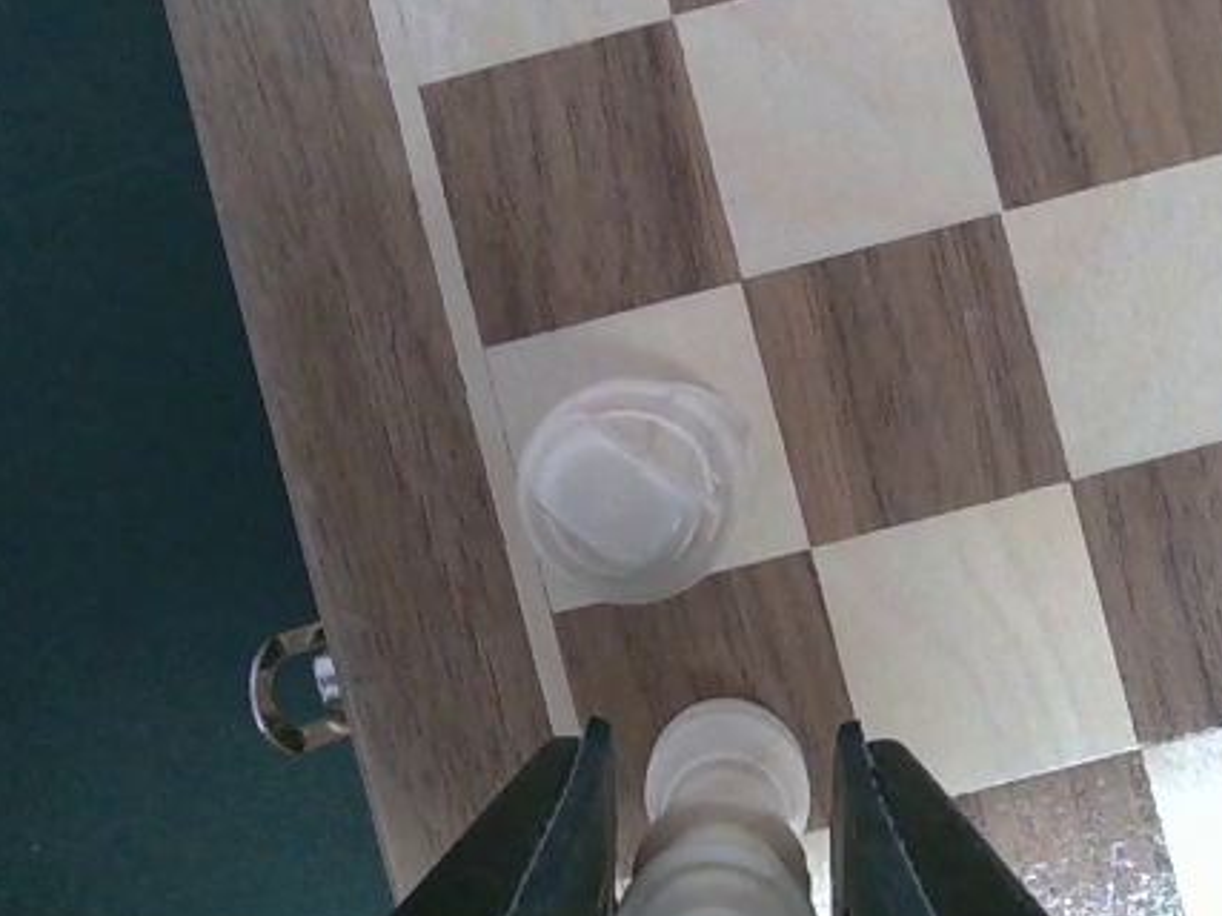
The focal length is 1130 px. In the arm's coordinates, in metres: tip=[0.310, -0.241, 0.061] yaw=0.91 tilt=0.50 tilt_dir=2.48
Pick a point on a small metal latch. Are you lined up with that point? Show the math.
Small metal latch: pixel (304, 639)
Where the gripper would land: (726, 799)
Error right in the image ≈ -0.051 m
Error up in the image ≈ 0.007 m
Image right, in the arm's axes = (cos(yaw), sin(yaw)) = (cos(0.91), sin(0.91)) = (0.614, 0.790)
Image up, in the arm's axes = (-sin(yaw), cos(yaw)) = (-0.790, 0.614)
Move = error right × image right + error up × image up = -0.051 × (0.614, 0.790) + 0.007 × (-0.790, 0.614) = (-0.037, -0.036) m
Target = tip + move = (0.310, -0.241) + (-0.037, -0.036) = (0.273, -0.277) m
Distance to move = √((-0.037)² + (-0.036)²) = 0.052 m
Lined up (within 0.02 m)? 0.052 ≥ 0.02, so no
